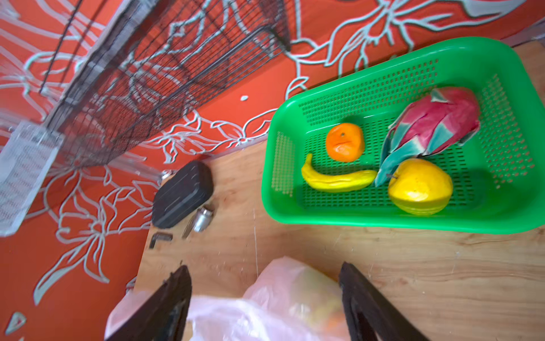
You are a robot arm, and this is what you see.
Prompt: To crop this photo so the yellow banana is cut out but the round yellow fruit near (419, 186) stays in, which side should be trimmed: right or left?
Response: Left

Prompt: In the camera's image, would moving the round yellow fruit near (419, 186) straight to the left head it toward the yellow banana?
Response: Yes

Prompt: If a gradient fades the image to black at its bottom edge, which of the pink-and-green dragon fruit near (436, 124) or the yellow banana would be dimmed more?
Response: The yellow banana

Prompt: Nudging the pink-and-green dragon fruit near (436, 124) sideways with fingers on its right side in the camera's view: away from the gripper or toward the gripper?
Response: Toward the gripper

